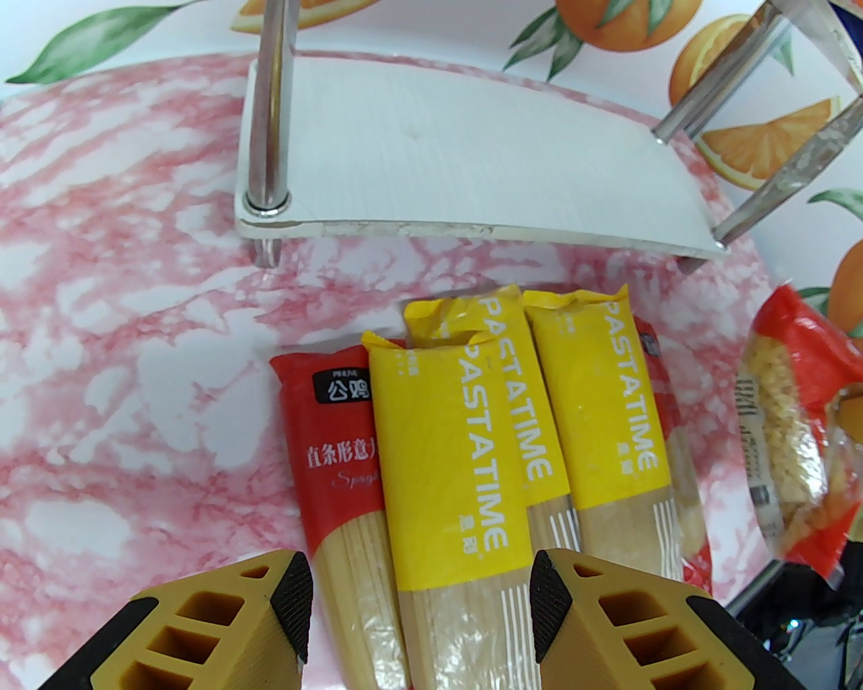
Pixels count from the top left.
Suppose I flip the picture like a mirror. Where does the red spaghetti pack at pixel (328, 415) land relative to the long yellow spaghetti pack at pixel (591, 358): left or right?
right
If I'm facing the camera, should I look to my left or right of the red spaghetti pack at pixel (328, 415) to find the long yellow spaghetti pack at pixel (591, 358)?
left
